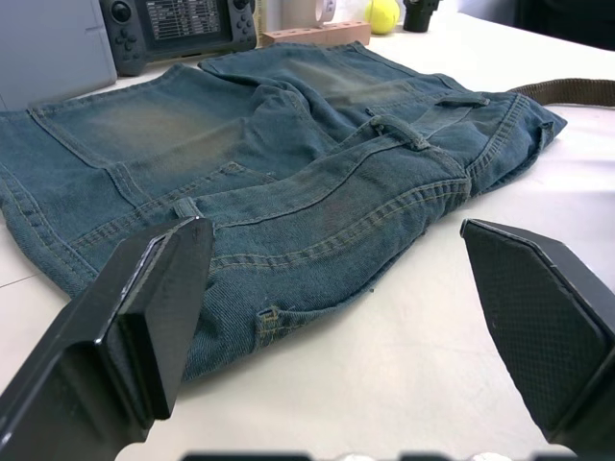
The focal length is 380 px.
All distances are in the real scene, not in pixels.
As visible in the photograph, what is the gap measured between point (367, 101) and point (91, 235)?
30.2 centimetres

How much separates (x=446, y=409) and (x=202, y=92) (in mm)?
378

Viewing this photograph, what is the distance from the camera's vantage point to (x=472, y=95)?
391 millimetres

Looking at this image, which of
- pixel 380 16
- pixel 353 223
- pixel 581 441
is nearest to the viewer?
pixel 581 441

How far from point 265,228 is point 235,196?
0.042m

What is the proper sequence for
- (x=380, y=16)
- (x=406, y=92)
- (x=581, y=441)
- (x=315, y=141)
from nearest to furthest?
1. (x=581, y=441)
2. (x=315, y=141)
3. (x=406, y=92)
4. (x=380, y=16)

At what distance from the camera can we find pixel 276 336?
0.180m

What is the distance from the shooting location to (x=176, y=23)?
18.73 inches

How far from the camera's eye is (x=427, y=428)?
6.19 inches

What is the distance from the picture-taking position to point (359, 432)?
154 mm

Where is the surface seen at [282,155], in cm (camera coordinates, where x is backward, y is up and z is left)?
(-30.7, 6.0, 2.0)

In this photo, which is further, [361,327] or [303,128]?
[303,128]

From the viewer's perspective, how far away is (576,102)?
44.5cm

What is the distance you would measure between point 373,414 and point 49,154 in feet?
1.037

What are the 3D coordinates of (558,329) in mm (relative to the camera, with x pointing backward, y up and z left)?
(-65, -18, -44)

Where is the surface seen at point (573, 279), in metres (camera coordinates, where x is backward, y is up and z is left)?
(-0.066, -0.009, -0.047)

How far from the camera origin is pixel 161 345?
6.5 centimetres

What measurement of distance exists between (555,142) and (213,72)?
1.252 ft

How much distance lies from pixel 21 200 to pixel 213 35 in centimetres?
36.1

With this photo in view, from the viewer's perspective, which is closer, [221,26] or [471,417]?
[471,417]

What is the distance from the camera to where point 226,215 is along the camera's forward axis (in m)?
0.243

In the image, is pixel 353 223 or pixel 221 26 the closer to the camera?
pixel 353 223

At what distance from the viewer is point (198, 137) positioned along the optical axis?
33.0 cm
